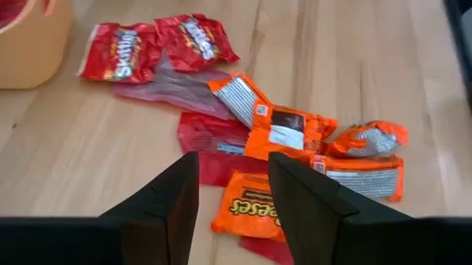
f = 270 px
offset to the red candy packet near (192,34), gripper frame: 0.029 meters to the left, 0.044 meters up, 0.191 meters forward
required end effector move to reach the orange bin near (11,59): 0.162 meters to the left, 0.030 meters up, 0.107 meters forward
the pale pink-mauve packet near (179,88) left/right of gripper: left
fingers to the pale pink-mauve packet near (179,88) forward along the gripper's axis: 0.150 meters
